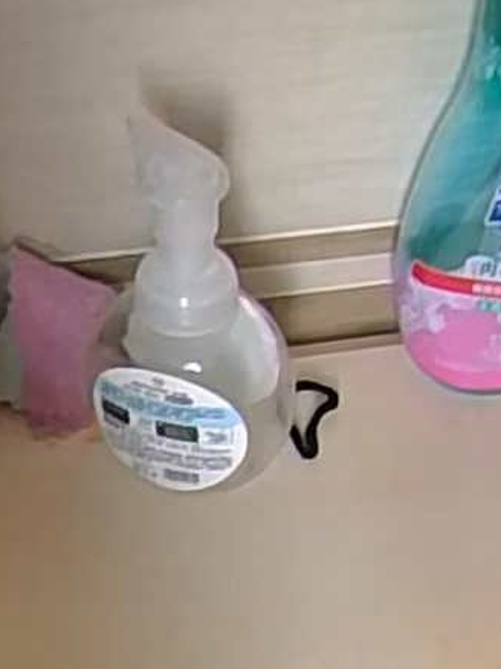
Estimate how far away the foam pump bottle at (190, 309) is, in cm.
48.3
